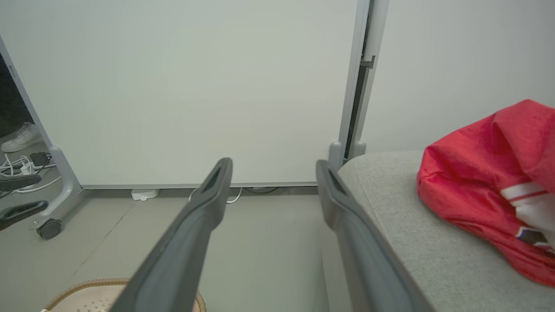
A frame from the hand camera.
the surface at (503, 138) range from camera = 8.8 in.
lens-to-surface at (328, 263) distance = 16.0 in.
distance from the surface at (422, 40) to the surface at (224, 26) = 20.3 in.
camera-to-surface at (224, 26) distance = 20.8 in.
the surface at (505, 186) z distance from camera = 8.0 in.
